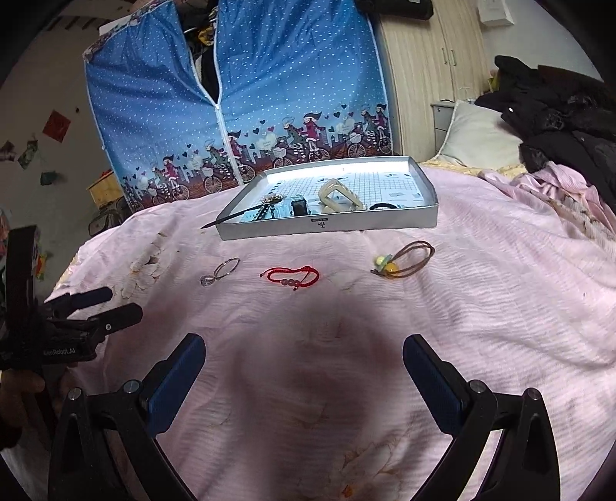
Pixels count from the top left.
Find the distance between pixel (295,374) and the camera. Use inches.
6.9 in
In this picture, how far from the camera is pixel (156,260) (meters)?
0.379 m
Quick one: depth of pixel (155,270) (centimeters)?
35.3 cm
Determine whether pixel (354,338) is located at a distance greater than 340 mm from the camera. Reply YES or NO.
NO
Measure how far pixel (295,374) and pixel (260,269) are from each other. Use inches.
6.4 in
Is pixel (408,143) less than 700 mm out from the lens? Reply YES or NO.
NO
